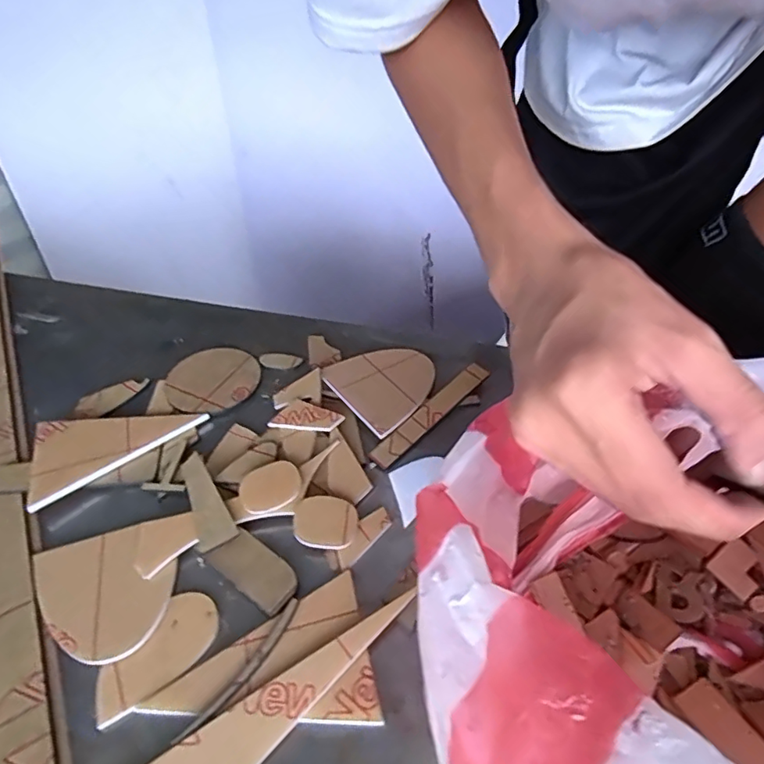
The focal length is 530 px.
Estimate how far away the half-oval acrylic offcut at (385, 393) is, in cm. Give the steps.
Edges: (329, 365), (393, 431)
Physical size: about 6.8 cm
Size in the image = sqrt((393 - 329)^2 + (431 - 365)^2) = 92 px
Distance = focal length * physical size / size in the image = 530 * 6.8 / 92 = 39.2 cm
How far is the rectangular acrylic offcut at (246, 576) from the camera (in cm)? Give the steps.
Edges: (221, 544), (288, 601)
Physical size: about 4.9 cm
Size in the image = sqrt((288 - 221)^2 + (601 - 544)^2) = 88 px
Distance = focal length * physical size / size in the image = 530 * 4.9 / 88 = 29.5 cm
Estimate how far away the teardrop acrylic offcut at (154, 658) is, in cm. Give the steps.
Edges: (96, 722), (215, 604)
Physical size: about 8.7 cm
Size in the image = sqrt((215 - 96)^2 + (722 - 604)^2) = 168 px
Distance = focal length * physical size / size in the image = 530 * 8.7 / 168 = 27.4 cm
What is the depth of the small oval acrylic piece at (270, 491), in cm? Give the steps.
Edges: (239, 500), (300, 475)
Physical size: about 4.1 cm
Size in the image = sqrt((300 - 239)^2 + (500 - 475)^2) = 66 px
Distance = focal length * physical size / size in the image = 530 * 4.1 / 66 = 32.9 cm
